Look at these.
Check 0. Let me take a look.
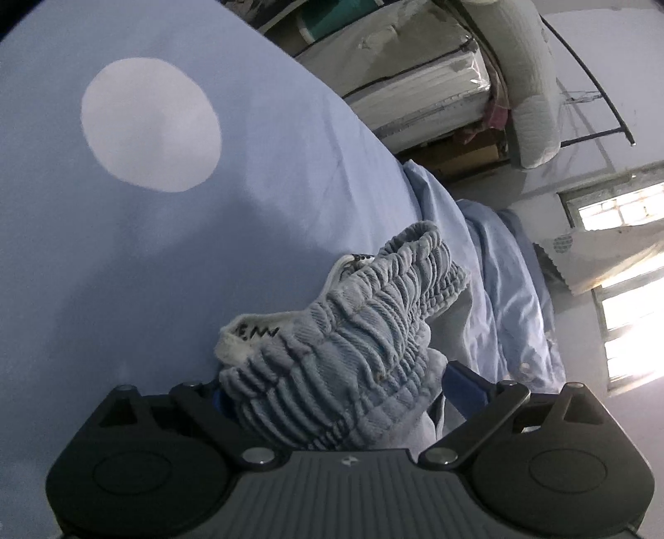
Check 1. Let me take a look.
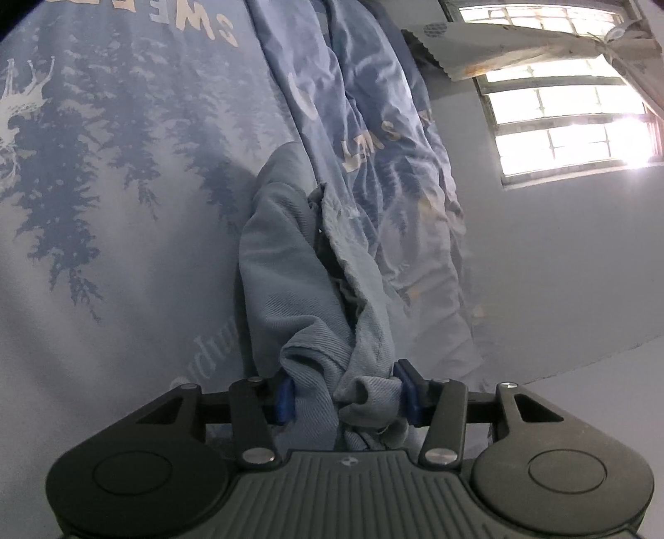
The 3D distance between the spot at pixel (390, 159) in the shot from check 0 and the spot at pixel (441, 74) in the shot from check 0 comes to 38 centimeters.
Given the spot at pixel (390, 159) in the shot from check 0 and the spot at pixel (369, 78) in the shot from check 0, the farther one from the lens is the spot at pixel (369, 78) in the shot from check 0.
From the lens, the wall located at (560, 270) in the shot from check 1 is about 123 centimeters away.
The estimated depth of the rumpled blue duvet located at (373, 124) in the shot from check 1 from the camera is 69 centimeters.
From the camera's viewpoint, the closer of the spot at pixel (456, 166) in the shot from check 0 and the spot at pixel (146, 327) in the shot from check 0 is the spot at pixel (146, 327) in the shot from check 0.
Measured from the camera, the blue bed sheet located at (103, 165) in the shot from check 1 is 13 centimeters away.
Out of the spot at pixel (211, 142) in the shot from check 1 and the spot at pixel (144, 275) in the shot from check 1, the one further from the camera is the spot at pixel (211, 142) in the shot from check 1.
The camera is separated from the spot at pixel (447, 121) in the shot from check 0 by 81 centimeters.
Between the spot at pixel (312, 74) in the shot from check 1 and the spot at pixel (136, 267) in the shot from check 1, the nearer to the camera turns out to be the spot at pixel (136, 267) in the shot from check 1.
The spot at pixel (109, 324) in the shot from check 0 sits 9 centimeters from the camera.
